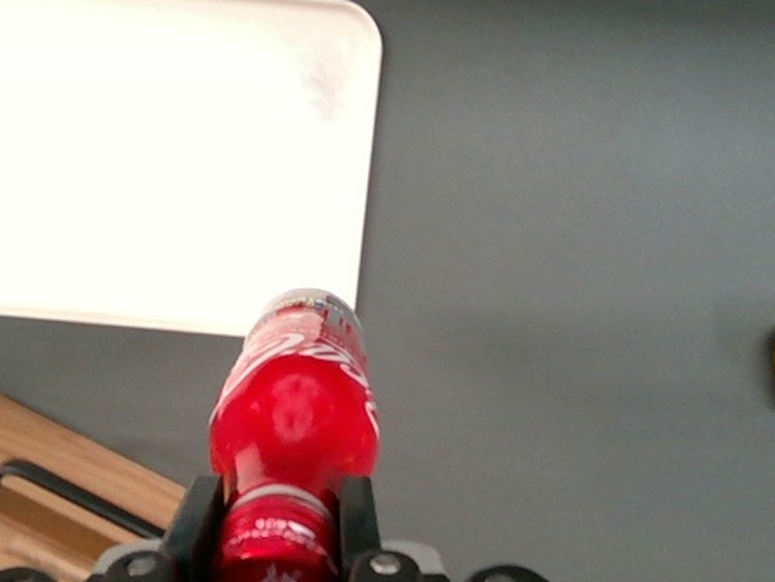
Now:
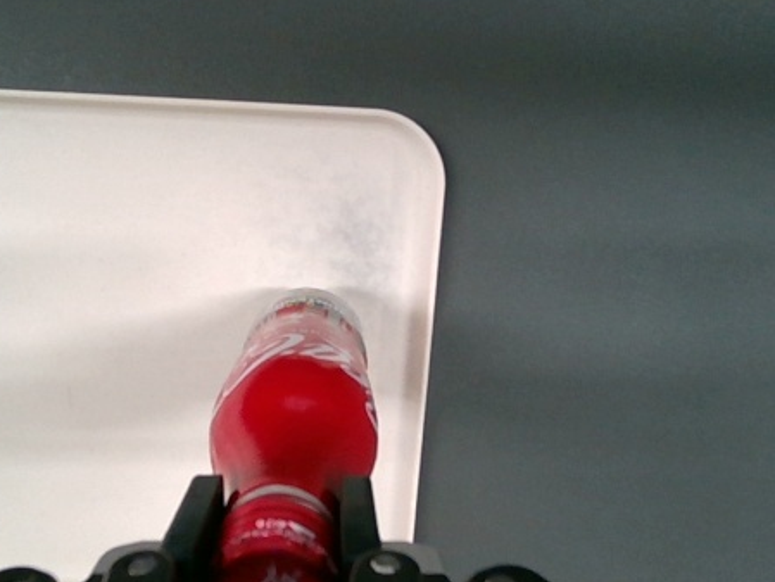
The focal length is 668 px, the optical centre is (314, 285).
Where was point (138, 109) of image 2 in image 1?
out of view
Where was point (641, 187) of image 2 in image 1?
[507, 60]
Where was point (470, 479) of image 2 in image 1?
[395, 253]
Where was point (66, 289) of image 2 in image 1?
[138, 111]
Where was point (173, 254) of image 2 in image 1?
[208, 91]
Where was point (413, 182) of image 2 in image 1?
[362, 49]
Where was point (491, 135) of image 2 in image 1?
[412, 22]
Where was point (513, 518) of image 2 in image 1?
[423, 283]
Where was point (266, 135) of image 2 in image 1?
[271, 15]
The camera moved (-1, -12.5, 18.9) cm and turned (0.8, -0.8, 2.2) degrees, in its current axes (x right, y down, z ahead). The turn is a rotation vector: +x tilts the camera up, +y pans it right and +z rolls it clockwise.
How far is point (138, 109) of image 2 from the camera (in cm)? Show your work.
In image 1: out of view, so can't triangulate
Depth by eye ≈ 31.5 cm
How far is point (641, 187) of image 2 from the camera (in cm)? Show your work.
In image 1: (507, 60)
Lens distortion: small
Without the rotation = (507, 60) rotated by (-0.8, 0.8, -2.2) degrees = (508, 62)
Parallax in x = 508 - 641 = -133 px
Pixels from centre = 508 - 314 = 194 px
Depth = (focal length × move right - pixels from centre × move ahead) / parallax = (668 × (-1) - 194 × 18.9) / (-133) = (-668 - 3666.6) / (-133) = -4334.6 / (-133) = 32.6 cm
